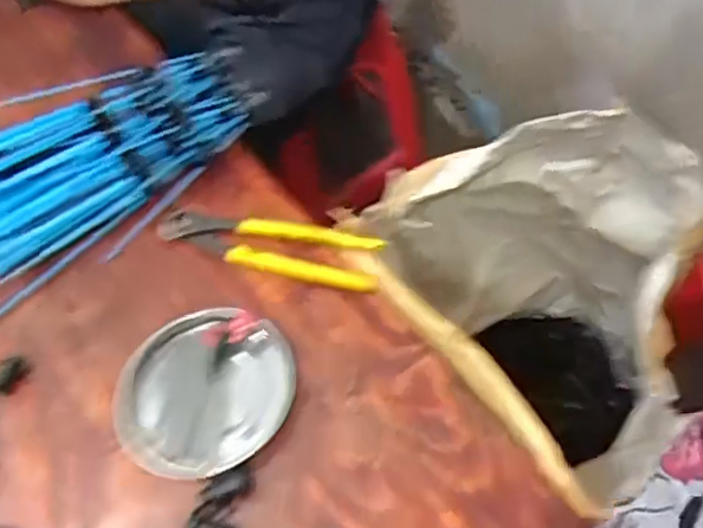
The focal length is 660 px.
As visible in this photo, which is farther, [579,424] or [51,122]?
[579,424]

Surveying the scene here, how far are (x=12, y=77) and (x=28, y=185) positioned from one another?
9.37 inches

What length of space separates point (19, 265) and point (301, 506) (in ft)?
1.165

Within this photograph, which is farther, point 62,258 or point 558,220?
point 558,220

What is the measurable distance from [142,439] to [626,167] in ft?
1.755

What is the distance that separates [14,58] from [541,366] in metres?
0.824

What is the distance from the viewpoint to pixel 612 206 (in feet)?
2.353

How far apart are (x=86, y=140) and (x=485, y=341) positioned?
64.9 cm

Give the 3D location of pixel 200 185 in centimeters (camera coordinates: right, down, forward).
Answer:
(-14.7, -7.7, 64.0)

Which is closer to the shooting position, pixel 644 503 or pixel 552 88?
pixel 644 503

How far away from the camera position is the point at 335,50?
103.7 cm

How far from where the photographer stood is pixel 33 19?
79.2 centimetres

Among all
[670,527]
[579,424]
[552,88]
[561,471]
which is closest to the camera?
[670,527]

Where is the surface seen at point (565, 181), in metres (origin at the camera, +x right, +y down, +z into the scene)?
(0.229, -0.088, 0.706)

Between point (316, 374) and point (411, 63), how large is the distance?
1306mm

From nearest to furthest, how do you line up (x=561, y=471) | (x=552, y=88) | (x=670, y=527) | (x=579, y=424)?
(x=670, y=527) → (x=561, y=471) → (x=579, y=424) → (x=552, y=88)

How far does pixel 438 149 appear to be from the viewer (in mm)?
1601

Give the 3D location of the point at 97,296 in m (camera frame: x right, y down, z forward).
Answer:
(-0.229, 0.029, 0.593)

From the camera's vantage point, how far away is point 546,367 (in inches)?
39.37

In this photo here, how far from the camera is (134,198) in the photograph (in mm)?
635

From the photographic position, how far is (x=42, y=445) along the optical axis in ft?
1.729

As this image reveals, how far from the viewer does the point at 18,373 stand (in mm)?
556

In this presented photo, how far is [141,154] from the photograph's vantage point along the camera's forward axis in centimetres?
63.7
